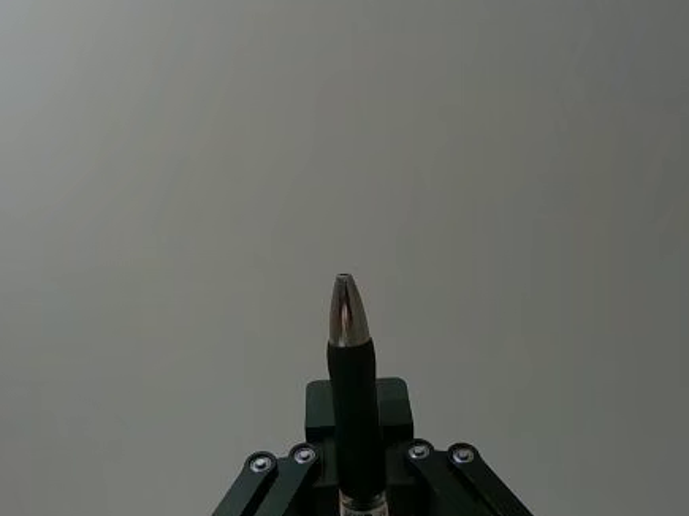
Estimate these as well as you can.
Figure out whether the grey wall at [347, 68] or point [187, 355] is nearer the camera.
The grey wall at [347, 68].
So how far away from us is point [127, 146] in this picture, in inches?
15.9 in.
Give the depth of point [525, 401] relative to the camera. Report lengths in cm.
38.3 cm.
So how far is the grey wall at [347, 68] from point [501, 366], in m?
0.196 m.
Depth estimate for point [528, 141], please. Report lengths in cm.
31.5 cm.
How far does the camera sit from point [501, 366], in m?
0.378 m.
